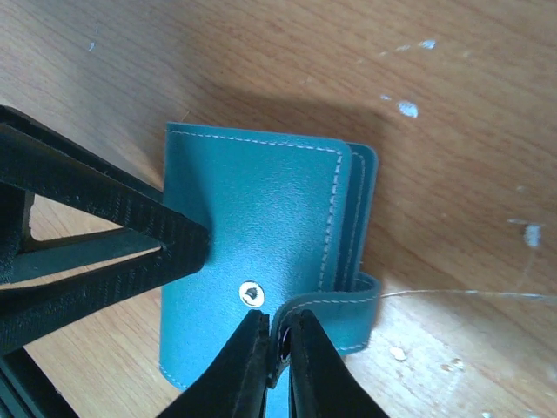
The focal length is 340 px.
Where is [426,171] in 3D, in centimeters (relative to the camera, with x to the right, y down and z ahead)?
(4.4, -1.1, 10.2)

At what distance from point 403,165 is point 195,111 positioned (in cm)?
8.4

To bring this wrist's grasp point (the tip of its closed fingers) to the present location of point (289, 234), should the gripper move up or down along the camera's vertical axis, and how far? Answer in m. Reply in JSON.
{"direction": "up", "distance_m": 0.024}

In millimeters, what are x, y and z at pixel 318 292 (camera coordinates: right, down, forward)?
(12, 24, 98)

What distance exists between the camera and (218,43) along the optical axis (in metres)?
0.128

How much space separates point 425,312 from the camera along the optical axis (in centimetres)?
10.8

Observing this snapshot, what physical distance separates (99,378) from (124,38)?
0.620ft

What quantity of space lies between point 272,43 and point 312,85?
21 millimetres

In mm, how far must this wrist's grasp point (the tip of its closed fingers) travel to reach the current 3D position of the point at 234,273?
27

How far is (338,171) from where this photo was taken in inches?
3.72

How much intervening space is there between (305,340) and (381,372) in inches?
2.50

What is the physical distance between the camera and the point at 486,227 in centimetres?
9.7

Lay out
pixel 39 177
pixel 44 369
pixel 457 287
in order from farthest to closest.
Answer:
pixel 44 369
pixel 457 287
pixel 39 177

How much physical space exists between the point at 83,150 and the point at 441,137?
0.411 ft

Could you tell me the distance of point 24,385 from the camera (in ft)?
0.812

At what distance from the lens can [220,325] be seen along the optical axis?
12.0 centimetres

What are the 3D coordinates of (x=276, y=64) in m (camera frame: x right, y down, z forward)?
(-0.001, -0.050, 0.119)

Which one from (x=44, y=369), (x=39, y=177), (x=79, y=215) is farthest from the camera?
(x=44, y=369)

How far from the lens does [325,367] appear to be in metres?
0.061

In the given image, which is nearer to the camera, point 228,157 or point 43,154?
point 43,154

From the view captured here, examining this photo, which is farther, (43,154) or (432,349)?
(432,349)

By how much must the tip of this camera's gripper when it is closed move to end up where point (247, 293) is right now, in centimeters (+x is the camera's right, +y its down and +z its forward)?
(-1.2, -0.4, 1.7)

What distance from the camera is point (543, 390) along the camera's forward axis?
0.317ft

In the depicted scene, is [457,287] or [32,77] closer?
[457,287]

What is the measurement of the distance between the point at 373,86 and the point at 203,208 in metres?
0.068

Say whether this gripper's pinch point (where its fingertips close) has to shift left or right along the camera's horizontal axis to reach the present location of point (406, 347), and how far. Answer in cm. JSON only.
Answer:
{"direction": "right", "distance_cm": 4.1}

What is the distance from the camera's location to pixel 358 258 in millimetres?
103
